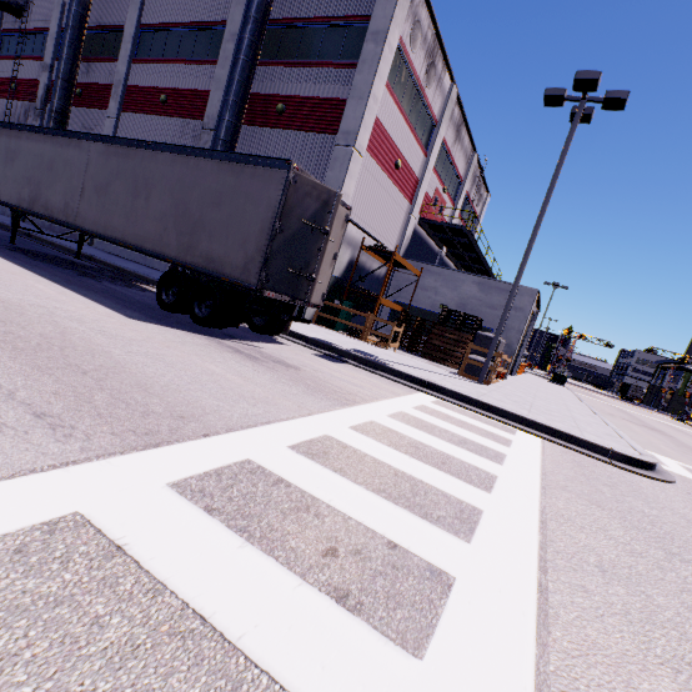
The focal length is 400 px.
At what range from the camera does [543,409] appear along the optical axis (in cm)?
1251

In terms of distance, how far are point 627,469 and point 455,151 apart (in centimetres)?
2474

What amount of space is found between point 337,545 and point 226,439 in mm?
1598

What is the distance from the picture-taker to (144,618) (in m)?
1.65

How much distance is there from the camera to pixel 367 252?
812 inches

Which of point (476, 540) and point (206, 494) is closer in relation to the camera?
point (206, 494)

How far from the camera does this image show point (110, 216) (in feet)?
37.5

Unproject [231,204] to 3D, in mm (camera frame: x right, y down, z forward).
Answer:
(-2594, -3203, 9250)

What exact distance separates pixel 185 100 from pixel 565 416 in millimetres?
23212

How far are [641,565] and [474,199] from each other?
34.1 metres

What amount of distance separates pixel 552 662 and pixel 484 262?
1251 inches

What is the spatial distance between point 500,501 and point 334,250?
798 cm

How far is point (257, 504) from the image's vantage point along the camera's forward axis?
9.10 feet

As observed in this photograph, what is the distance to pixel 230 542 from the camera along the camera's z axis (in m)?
2.29

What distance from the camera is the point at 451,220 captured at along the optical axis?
30.9m

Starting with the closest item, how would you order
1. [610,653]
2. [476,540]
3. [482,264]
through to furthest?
[610,653] < [476,540] < [482,264]

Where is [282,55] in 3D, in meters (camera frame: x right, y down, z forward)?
(-2.88, -13.27, 18.96)

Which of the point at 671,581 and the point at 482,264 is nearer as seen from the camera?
the point at 671,581

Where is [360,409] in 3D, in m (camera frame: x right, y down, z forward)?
(0.23, 1.02, 6.37)

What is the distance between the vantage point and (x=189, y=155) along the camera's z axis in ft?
32.8

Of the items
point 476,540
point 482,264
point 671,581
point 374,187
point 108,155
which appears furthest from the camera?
point 482,264

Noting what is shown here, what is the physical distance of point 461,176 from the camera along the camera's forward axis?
30035mm

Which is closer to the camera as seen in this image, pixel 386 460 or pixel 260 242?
pixel 386 460
